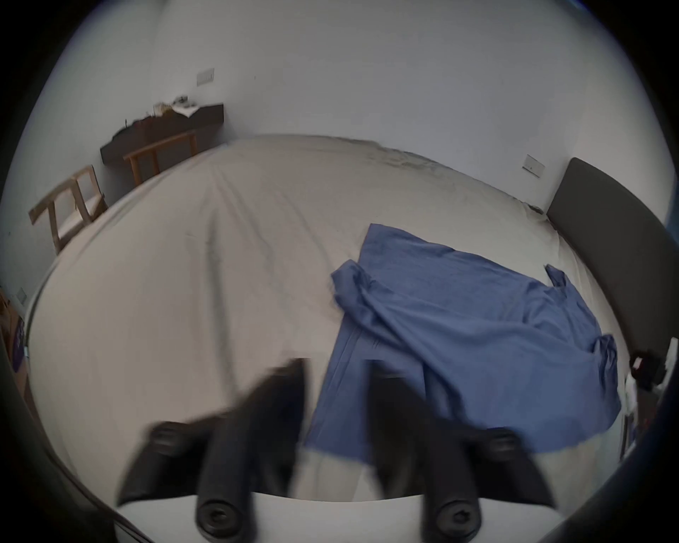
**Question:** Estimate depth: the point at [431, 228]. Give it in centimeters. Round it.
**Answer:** Roughly 38 centimeters.

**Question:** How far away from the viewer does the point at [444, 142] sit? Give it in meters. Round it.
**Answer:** I'd estimate 0.85 meters.

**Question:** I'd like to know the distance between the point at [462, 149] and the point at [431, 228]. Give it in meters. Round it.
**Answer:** Close to 0.90 meters.

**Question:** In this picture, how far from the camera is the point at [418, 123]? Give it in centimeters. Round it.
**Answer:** I'd estimate 83 centimeters.

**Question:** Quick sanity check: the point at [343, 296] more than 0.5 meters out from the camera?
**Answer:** no

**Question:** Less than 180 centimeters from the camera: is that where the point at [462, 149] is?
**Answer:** yes

